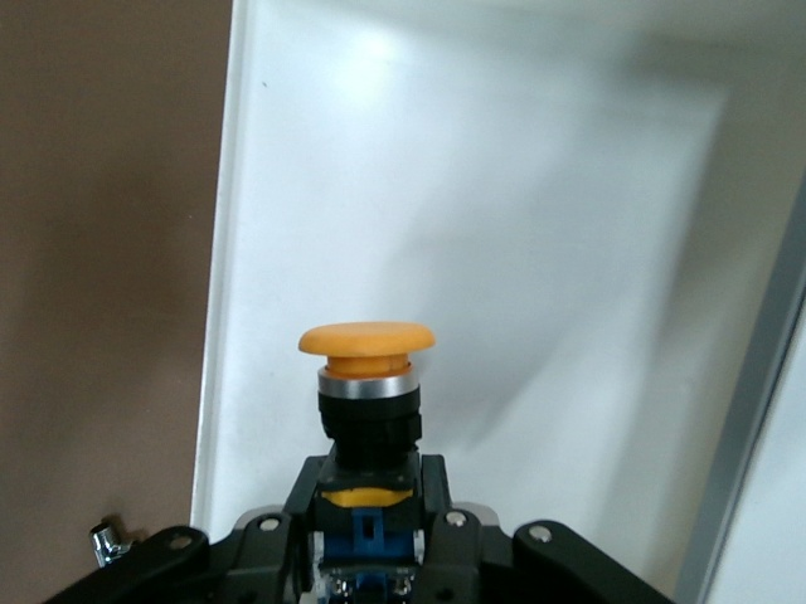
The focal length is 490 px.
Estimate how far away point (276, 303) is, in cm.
24.6
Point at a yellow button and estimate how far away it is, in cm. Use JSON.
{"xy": [373, 349], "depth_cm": 13.2}
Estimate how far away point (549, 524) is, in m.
0.111
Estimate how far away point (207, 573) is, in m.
0.106
